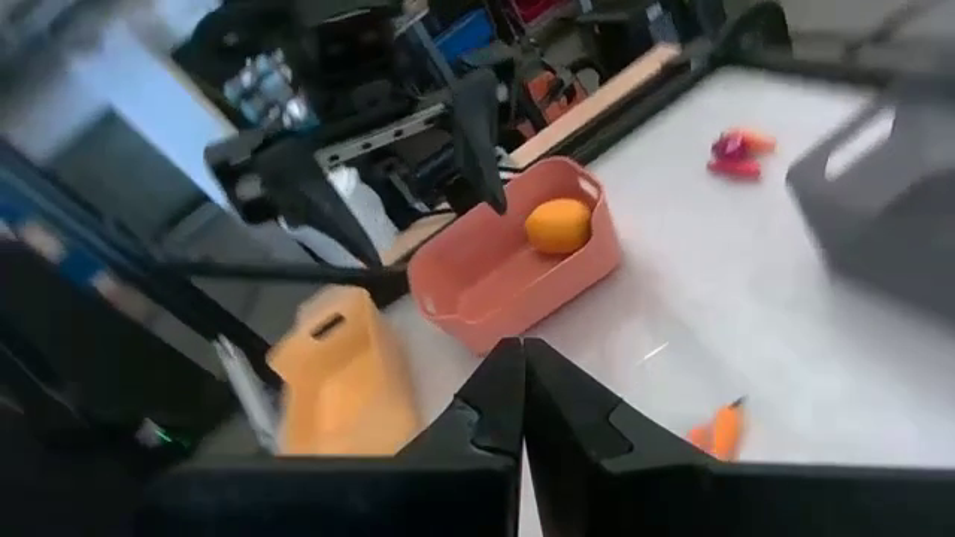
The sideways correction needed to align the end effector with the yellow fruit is 0.069 m right.
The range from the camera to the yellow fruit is 0.486 m.
